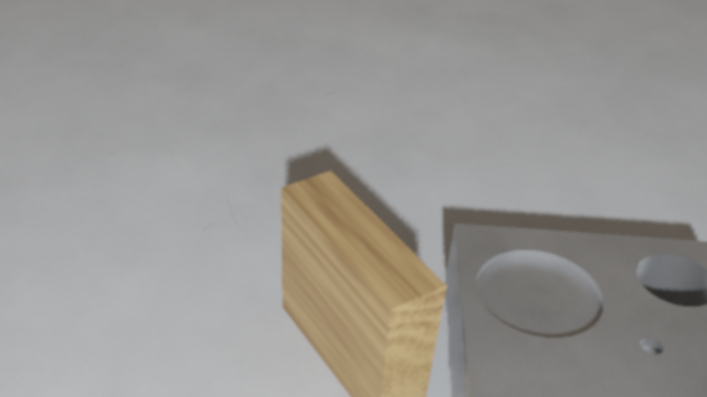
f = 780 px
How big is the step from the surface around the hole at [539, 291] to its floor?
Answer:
0.003 m
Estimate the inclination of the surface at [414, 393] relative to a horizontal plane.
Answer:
90°
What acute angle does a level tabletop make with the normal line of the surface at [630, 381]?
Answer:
90°
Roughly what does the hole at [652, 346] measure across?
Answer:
0.008 m
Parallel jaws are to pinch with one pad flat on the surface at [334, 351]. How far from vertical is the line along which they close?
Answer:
90°
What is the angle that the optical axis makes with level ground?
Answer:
38°
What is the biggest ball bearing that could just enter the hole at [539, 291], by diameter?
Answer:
0.046 m
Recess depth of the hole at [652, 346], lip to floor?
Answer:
0.005 m
